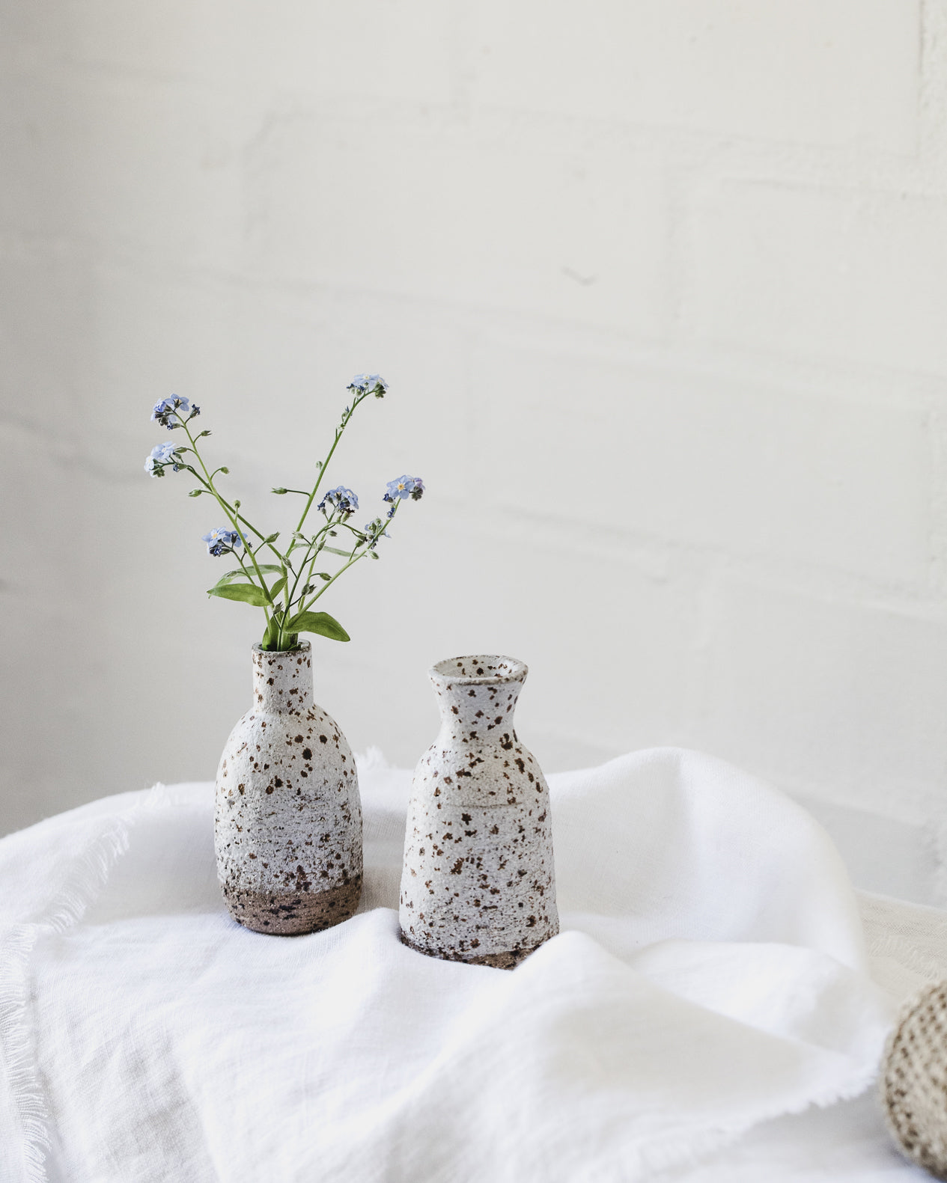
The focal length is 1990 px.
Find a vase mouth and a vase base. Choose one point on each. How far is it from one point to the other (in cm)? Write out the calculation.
Vase mouth: pixel (480, 670), depth ≈ 78.7 cm
Vase base: pixel (482, 959), depth ≈ 77.2 cm
Gap across the image ≈ 11.2 cm
Depth gap = 78.7 - 77.2 = 1.5 cm
Total distance = sqrt(gap across the image^2 + depth gap^2) = sqrt(11.2^2 + 1.5^2) = 11.3 cm
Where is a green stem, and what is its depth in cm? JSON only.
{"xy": [227, 509], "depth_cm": 78.2}
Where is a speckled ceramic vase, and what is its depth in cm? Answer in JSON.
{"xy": [478, 826], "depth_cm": 76.1}
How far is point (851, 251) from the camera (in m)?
0.977
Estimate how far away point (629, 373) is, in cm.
107.2
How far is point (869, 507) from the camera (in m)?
1.003
